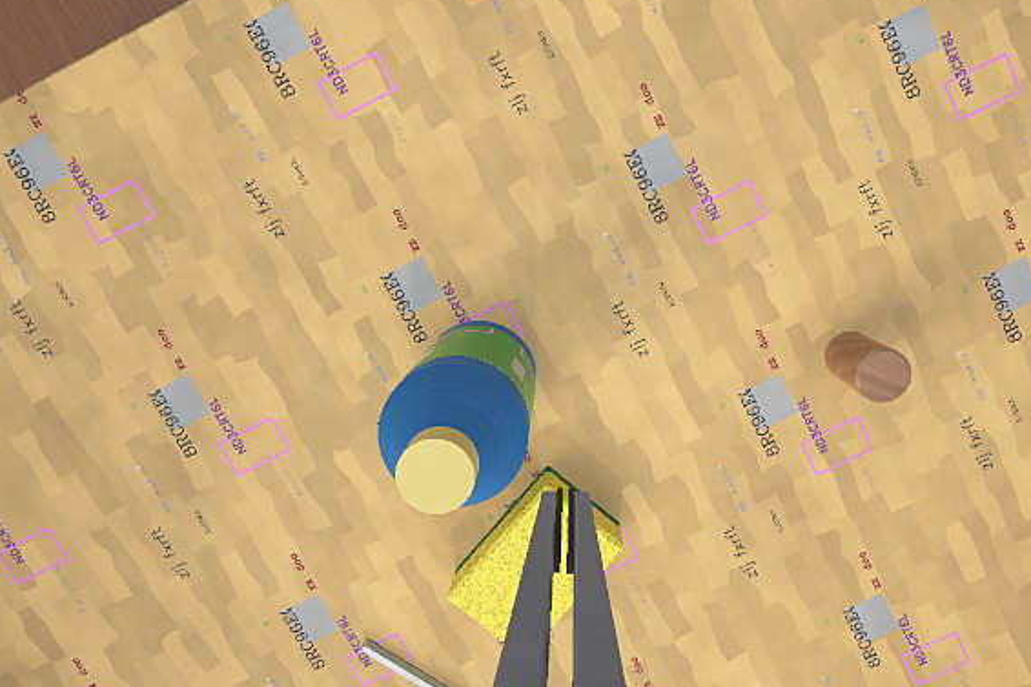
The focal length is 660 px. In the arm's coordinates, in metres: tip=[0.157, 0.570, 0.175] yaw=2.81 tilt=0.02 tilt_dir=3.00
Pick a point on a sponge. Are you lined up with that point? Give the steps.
Sponge: pixel (505, 553)
Where the gripper would land: (563, 296)
Offset right in the image ≈ -0.028 m
Offset up in the image ≈ -0.141 m
Image right, in the arm's axes = (cos(yaw), sin(yaw)) = (cos(2.81), sin(2.81)) = (-0.946, 0.326)
Image up, in the arm's axes = (-sin(yaw), cos(yaw)) = (-0.326, -0.946)
Move = offset right · image right + offset up · image up = -0.028 · (-0.946, 0.326) + (-0.141) · (-0.326, -0.946) = (0.072, 0.124) m
New position = tip + move = (0.157, 0.570) + (0.072, 0.124) = (0.229, 0.694) m
Length of the move = √(0.072² + 0.124²) = 0.143 m
Lined up (within 0.02 m)? 0.143 ≥ 0.02, so no
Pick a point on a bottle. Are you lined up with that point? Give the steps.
Bottle: pixel (459, 418)
Where the gripper would land: (563, 296)
Offset right in the image ≈ -0.041 m
Offset up in the image ≈ -0.032 m
Image right, in the arm's axes = (cos(yaw), sin(yaw)) = (cos(2.81), sin(2.81)) = (-0.946, 0.326)
Image up, in the arm's axes = (-sin(yaw), cos(yaw)) = (-0.326, -0.946)
Move = offset right · image right + offset up · image up = -0.041 · (-0.946, 0.326) + (-0.032) · (-0.326, -0.946) = (0.049, 0.017) m
New position = tip + move = (0.157, 0.570) + (0.049, 0.017) = (0.206, 0.587) m
Length of the move = √(0.049² + 0.017²) = 0.052 m
Lined up (within 0.02 m)? 0.052 ≥ 0.02, so no
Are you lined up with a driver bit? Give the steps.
Driver bit: pixel (416, 675)
Where the gripper would land: (563, 296)
Offset right in the image ≈ -0.082 m
Offset up in the image ≈ -0.234 m
Image right, in the arm's axes = (cos(yaw), sin(yaw)) = (cos(2.81), sin(2.81)) = (-0.946, 0.326)
Image up, in the arm's axes = (-sin(yaw), cos(yaw)) = (-0.326, -0.946)
Move = offset right · image right + offset up · image up = -0.082 · (-0.946, 0.326) + (-0.234) · (-0.326, -0.946) = (0.154, 0.195) m
New position = tip + move = (0.157, 0.570) + (0.154, 0.195) = (0.311, 0.765) m
Length of the move = √(0.154² + 0.195²) = 0.248 m
Lined up (within 0.02 m)? 0.248 ≥ 0.02, so no
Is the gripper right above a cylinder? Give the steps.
Cylinder: pixel (867, 367)
Where the gripper would land: (563, 296)
Offset right in the image ≈ 0.156 m
Offset up in the image ≈ -0.024 m
Image right, in the arm's axes = (cos(yaw), sin(yaw)) = (cos(2.81), sin(2.81)) = (-0.946, 0.326)
Image up, in the arm's axes = (-sin(yaw), cos(yaw)) = (-0.326, -0.946)
Move = offset right · image right + offset up · image up = 0.156 · (-0.946, 0.326) + (-0.024) · (-0.326, -0.946) = (-0.140, 0.074) m
New position = tip + move = (0.157, 0.570) + (-0.140, 0.074) = (0.017, 0.644) m
Length of the move = √((-0.140)² + 0.074²) = 0.158 m
Lined up (within 0.02 m)? 0.158 ≥ 0.02, so no
